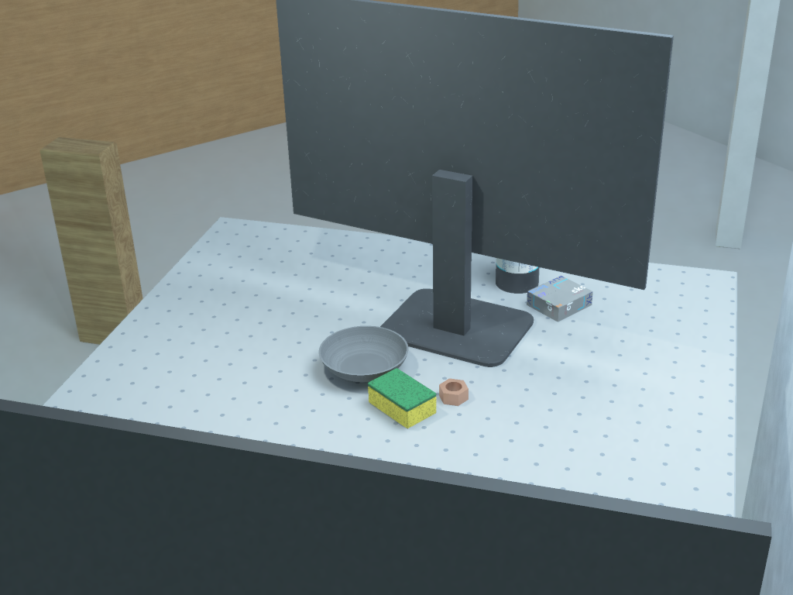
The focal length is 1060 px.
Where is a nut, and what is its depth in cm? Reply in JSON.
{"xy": [453, 392], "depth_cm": 155.2}
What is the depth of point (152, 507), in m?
1.262
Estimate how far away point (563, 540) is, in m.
1.113
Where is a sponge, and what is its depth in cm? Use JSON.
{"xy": [402, 397], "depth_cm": 151.6}
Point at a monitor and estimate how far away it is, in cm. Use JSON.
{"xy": [475, 148], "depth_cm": 156.1}
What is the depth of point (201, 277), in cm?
190.9
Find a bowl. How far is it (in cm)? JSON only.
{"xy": [363, 352], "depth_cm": 167.7}
